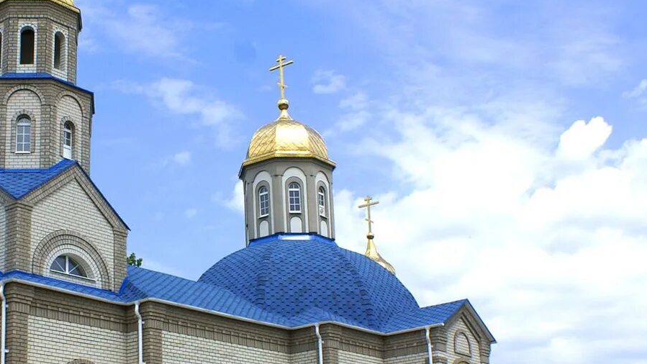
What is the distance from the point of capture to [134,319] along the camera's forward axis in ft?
73.8

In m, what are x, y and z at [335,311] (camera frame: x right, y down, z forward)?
(0.29, 3.34, 28.40)

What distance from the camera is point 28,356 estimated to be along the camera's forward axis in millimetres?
20187

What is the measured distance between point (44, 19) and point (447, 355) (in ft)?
42.2

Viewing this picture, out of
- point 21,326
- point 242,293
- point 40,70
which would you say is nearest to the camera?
point 21,326

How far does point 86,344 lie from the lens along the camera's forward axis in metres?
21.6

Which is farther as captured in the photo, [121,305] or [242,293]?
[242,293]

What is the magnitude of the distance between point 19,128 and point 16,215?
3.01 m

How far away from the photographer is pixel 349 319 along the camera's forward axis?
93.0 feet

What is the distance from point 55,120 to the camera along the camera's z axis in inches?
941

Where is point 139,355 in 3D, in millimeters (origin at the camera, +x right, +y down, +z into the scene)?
(-3780, 3560, 22216)

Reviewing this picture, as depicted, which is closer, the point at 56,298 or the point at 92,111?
the point at 56,298

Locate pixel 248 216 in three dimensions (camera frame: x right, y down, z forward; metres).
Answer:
(-2.30, 1.05, 33.61)

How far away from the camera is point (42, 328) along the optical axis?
20.6 m

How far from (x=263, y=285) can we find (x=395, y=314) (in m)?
3.56

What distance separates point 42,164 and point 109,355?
4.51 metres

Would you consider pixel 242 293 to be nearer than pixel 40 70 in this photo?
No

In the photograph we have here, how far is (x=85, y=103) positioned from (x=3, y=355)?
7.07m

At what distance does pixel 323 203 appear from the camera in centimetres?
3341

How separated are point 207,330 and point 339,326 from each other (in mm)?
3761

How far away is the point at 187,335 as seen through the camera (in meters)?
23.8

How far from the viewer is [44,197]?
2220 cm

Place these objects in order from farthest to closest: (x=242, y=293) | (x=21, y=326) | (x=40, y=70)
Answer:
(x=242, y=293) → (x=40, y=70) → (x=21, y=326)
